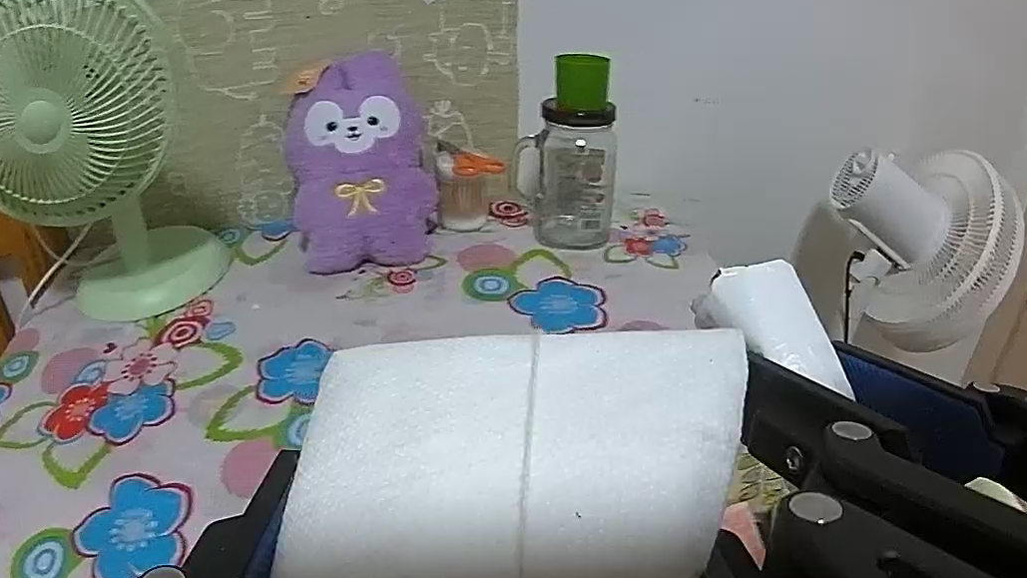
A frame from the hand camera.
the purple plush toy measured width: 12.5 centimetres.
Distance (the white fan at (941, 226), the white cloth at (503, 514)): 81.6 centimetres.
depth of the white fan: 61.4 centimetres.
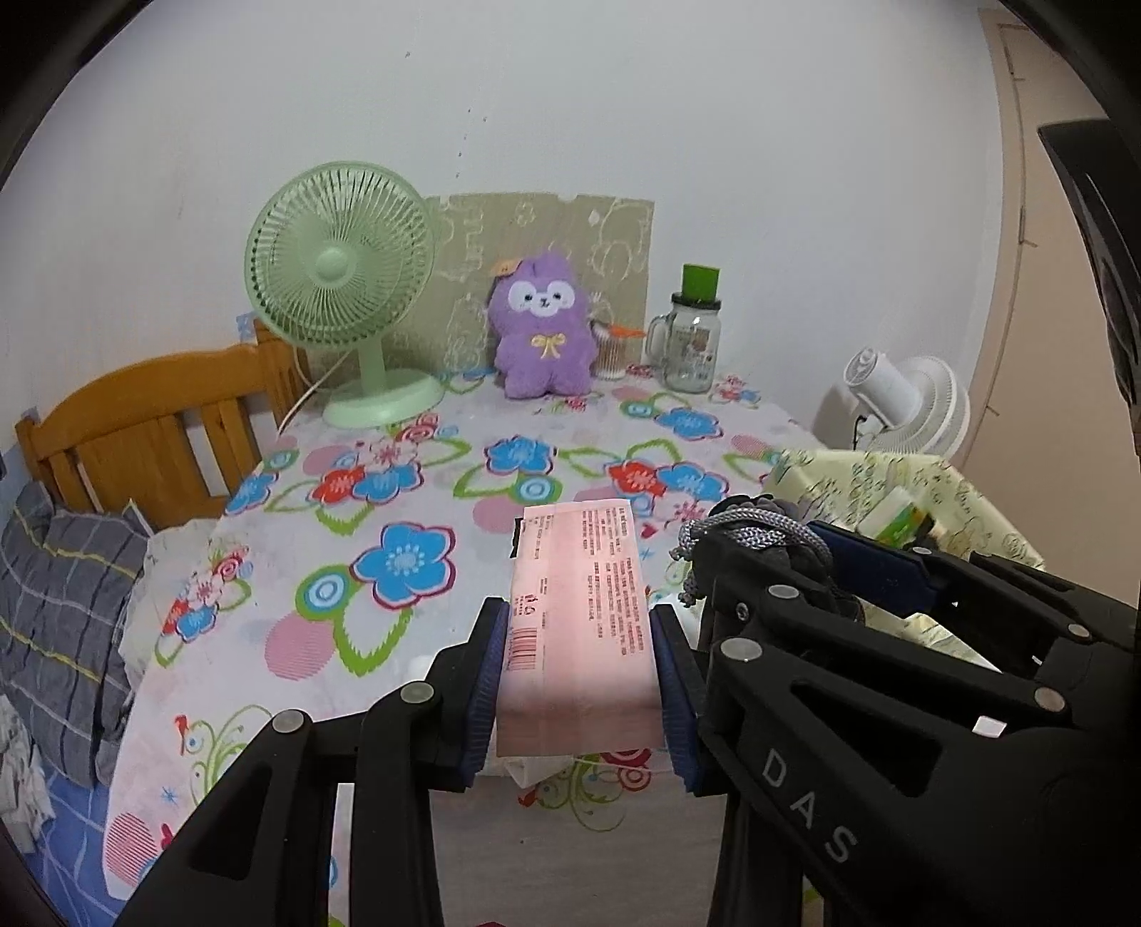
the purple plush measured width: 12.6 centimetres.
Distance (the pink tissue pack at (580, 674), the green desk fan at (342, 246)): 44.7 centimetres.
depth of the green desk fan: 34.1 centimetres.
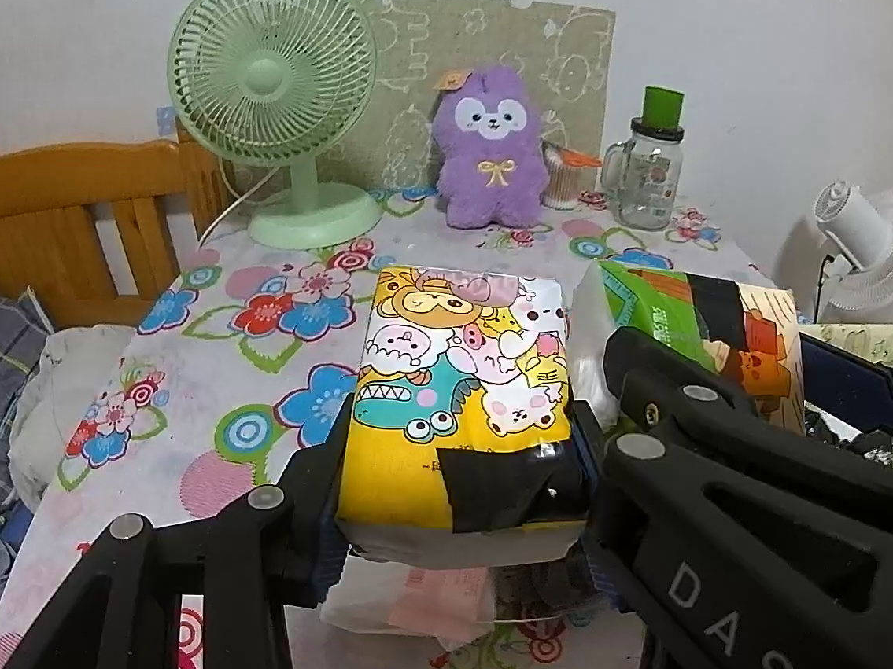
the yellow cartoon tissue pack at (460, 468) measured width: 4.7 centimetres.
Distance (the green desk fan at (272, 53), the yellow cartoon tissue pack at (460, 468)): 43.0 centimetres.
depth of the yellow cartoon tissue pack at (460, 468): 9.0 centimetres.
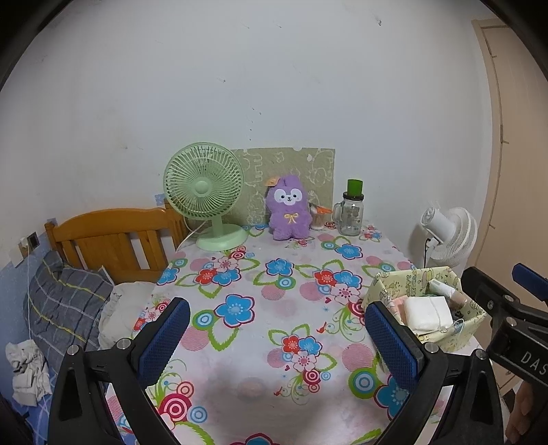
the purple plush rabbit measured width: 12.8 centimetres.
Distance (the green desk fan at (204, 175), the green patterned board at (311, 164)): 40.1 centimetres.
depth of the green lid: 63.5 centimetres.
